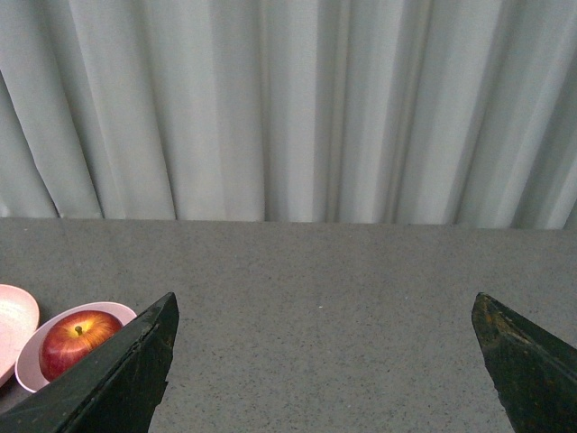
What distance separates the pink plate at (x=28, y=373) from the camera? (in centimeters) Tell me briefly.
37.8 cm.
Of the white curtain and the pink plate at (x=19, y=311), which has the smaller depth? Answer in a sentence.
That would be the pink plate.
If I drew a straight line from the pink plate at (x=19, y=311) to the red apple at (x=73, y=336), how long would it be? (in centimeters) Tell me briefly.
About 19.6 cm, straight-line.
